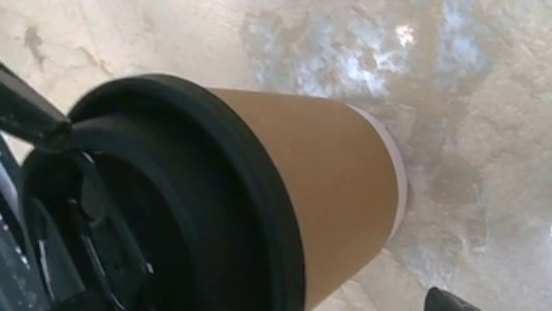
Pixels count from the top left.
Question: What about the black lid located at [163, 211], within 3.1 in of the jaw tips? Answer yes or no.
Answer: yes

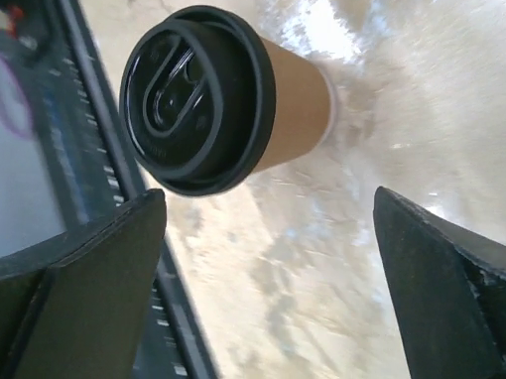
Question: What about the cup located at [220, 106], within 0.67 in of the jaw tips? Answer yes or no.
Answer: no

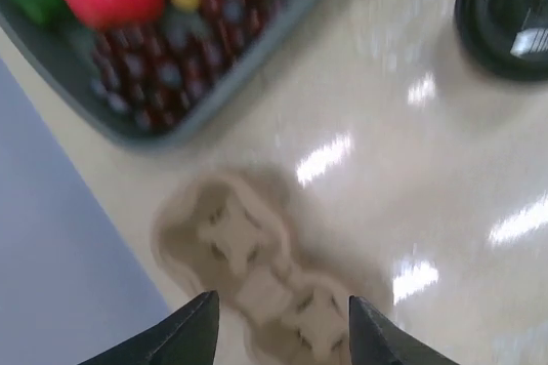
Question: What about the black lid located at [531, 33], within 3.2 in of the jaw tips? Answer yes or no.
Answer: no

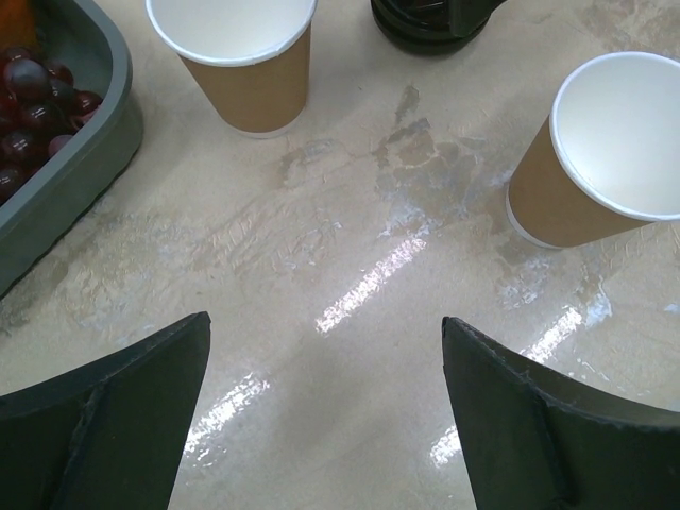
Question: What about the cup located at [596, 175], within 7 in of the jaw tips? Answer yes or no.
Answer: yes

